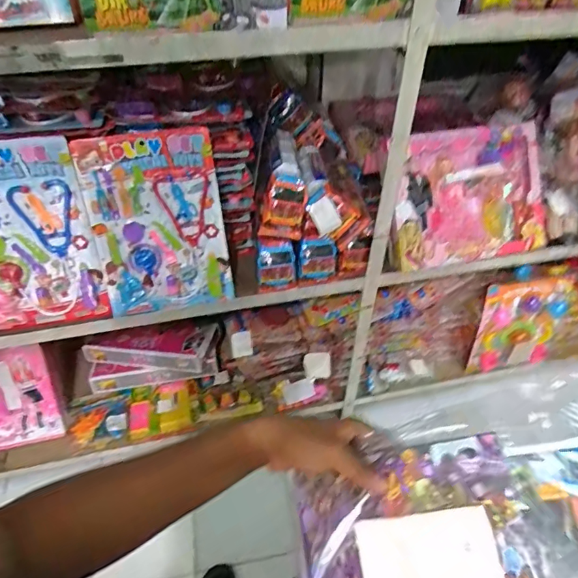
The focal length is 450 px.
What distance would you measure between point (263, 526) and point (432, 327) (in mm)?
837

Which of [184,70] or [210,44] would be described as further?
[184,70]

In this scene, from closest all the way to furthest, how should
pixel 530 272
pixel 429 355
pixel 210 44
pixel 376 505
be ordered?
pixel 376 505, pixel 210 44, pixel 530 272, pixel 429 355

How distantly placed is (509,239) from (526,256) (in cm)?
8.0

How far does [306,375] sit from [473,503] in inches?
43.70

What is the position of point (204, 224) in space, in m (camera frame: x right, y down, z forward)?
(-0.193, -0.148, 1.038)

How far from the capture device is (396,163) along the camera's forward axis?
91.3 cm

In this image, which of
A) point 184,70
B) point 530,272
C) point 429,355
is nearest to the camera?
point 184,70

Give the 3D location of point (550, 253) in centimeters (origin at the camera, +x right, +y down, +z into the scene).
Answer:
(70.9, -9.6, 123.4)

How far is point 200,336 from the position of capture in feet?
5.002

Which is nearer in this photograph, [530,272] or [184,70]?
[184,70]

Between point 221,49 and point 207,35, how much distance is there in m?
0.031

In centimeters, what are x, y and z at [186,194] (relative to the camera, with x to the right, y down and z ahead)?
(-22.6, -20.9, 100.8)

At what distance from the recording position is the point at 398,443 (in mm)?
416

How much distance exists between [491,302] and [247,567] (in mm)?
1081

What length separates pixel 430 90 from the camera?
59.30 inches

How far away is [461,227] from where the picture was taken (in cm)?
119.0

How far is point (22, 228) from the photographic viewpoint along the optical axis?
999 mm

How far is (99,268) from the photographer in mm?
1045

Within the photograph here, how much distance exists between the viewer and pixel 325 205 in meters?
1.030

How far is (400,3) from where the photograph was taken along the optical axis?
30.95 inches

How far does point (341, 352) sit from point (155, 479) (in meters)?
1.056

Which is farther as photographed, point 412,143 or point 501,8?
point 412,143
